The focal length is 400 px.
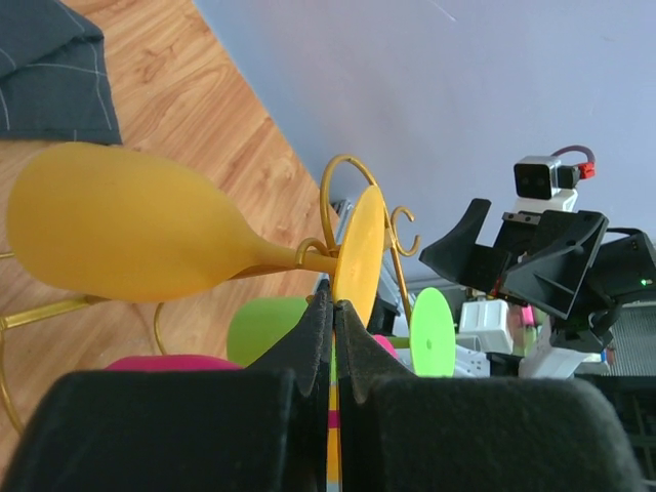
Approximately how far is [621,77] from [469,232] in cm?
37.3

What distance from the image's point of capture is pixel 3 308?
347 millimetres

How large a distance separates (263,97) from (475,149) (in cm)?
40.4

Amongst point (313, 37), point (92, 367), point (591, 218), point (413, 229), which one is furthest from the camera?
point (413, 229)

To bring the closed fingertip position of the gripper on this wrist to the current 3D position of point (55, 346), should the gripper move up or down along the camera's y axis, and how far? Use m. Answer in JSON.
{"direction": "down", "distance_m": 0.074}

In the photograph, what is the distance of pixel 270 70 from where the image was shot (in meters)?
0.712

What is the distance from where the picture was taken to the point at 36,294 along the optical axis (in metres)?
0.369

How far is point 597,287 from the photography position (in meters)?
0.430

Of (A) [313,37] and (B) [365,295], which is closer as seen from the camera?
(B) [365,295]

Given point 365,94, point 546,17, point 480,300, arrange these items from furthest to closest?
point 480,300
point 365,94
point 546,17

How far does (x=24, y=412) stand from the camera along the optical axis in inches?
13.64

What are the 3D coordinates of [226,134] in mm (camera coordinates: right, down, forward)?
(-166, -176, 612)

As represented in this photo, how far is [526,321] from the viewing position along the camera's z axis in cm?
400.8

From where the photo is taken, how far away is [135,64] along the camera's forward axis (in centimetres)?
49.6

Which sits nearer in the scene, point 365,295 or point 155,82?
point 365,295

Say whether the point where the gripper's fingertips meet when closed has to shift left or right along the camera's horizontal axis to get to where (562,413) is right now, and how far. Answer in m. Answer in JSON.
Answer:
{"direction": "right", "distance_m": 0.019}

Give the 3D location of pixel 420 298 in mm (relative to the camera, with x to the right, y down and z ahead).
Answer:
(56, 32, 261)

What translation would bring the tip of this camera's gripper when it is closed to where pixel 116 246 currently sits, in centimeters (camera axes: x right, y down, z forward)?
(-9.3, -2.0, 2.2)

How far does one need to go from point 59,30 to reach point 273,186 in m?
0.356

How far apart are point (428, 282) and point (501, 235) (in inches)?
22.29

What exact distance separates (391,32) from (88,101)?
0.434m

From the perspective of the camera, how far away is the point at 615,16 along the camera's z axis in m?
0.518

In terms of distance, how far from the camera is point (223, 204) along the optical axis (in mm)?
192

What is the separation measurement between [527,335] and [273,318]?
14.105 ft

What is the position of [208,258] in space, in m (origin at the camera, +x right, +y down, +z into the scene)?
(-0.056, 0.004, 0.178)

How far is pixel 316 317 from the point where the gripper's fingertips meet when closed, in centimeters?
3.6

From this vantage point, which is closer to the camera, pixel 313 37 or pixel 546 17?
pixel 546 17
